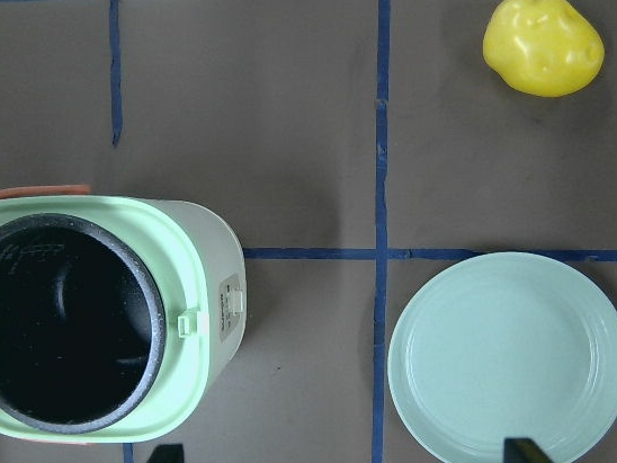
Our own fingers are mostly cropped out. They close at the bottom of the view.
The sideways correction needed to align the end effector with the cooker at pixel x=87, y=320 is 19.2 cm left.
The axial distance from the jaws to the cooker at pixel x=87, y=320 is 27.6 cm.
